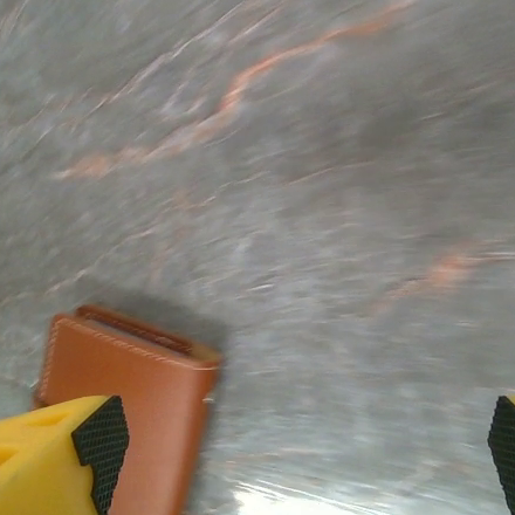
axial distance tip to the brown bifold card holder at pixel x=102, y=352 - 78 millimeters.
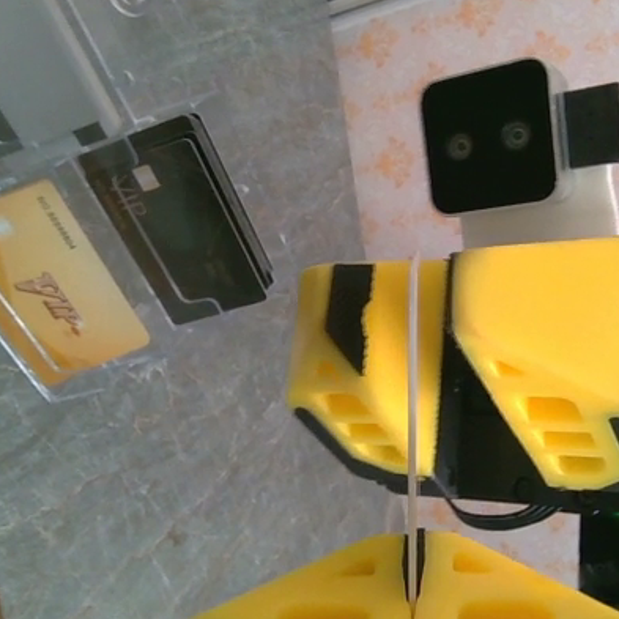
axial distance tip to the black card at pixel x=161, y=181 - 213 millimeters.
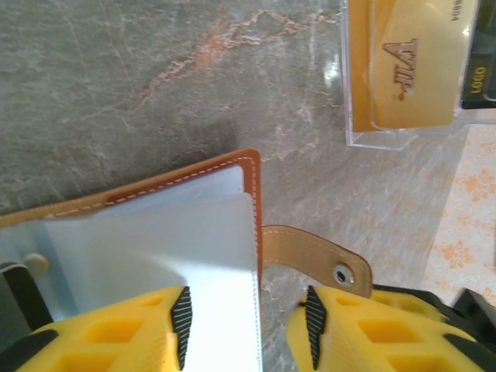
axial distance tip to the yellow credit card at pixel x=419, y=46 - 102 millimeters.
